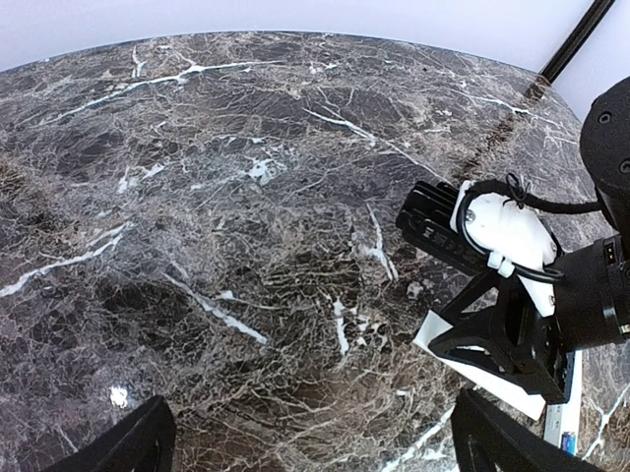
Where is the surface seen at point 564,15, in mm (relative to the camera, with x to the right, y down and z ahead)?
(564, -486, 474)

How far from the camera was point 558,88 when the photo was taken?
0.630 metres

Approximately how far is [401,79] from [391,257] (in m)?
0.267

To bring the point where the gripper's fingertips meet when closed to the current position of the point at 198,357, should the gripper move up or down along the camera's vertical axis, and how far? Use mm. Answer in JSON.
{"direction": "down", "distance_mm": 24}

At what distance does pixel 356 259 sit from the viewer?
260 millimetres

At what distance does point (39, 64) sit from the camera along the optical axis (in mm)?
297

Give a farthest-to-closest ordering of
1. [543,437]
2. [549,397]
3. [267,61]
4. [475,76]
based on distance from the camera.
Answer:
1. [475,76]
2. [267,61]
3. [543,437]
4. [549,397]

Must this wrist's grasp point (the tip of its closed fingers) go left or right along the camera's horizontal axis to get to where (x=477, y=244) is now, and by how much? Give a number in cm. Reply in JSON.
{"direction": "right", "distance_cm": 7.6}

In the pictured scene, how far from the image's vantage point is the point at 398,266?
0.265 m

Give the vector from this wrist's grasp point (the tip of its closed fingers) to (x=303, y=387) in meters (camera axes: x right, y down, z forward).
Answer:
(-0.004, 0.045, 0.114)

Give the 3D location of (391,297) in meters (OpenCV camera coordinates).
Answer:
(0.065, 0.046, 0.251)

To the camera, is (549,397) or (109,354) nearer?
(549,397)

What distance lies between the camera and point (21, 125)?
25.2 centimetres

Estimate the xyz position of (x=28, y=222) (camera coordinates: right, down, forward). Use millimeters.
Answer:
(-229, -12, 213)

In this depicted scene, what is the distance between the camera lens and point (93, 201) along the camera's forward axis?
235 millimetres

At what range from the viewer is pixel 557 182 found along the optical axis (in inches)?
15.22

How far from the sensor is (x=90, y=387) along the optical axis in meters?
0.174

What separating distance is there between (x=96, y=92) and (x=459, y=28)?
58.2 cm

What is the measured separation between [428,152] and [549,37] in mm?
584

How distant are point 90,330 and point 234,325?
10.3 cm

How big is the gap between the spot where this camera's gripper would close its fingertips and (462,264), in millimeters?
109

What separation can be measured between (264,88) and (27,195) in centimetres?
25.7

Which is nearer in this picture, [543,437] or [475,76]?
[543,437]

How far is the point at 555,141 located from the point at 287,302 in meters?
0.524

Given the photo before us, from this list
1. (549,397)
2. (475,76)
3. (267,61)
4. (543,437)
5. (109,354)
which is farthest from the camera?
(475,76)

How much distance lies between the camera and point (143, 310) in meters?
0.208

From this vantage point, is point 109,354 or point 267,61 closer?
point 109,354
